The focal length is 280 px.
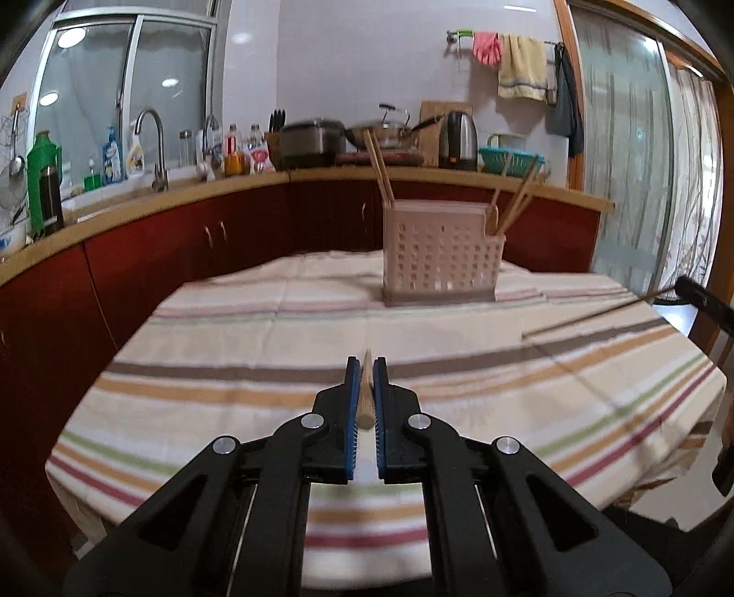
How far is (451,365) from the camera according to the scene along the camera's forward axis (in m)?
0.29

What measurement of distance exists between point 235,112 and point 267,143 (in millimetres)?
377

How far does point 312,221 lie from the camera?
3.415ft

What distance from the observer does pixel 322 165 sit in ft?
3.59

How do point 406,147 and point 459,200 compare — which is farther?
point 406,147

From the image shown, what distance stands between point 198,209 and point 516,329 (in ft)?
2.63

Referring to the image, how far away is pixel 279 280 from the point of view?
50.2 cm

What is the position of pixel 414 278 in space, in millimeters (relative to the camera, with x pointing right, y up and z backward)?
(67, 25, -397)

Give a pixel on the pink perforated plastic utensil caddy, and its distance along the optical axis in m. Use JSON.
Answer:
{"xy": [441, 257], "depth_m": 0.384}

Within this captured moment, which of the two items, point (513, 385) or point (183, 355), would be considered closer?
point (513, 385)

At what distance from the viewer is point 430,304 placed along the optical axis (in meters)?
0.41

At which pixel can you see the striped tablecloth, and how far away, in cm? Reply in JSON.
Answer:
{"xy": [230, 349], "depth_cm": 31.8}

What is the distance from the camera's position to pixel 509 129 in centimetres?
103.1

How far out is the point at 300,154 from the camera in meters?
1.06

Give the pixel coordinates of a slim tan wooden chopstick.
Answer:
[366,395]

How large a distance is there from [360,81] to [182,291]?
1.40 metres

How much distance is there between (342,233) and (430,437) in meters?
0.98

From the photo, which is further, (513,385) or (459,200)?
(459,200)

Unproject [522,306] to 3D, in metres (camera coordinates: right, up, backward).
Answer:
(0.249, -0.017, -0.405)

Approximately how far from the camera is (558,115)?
818 millimetres
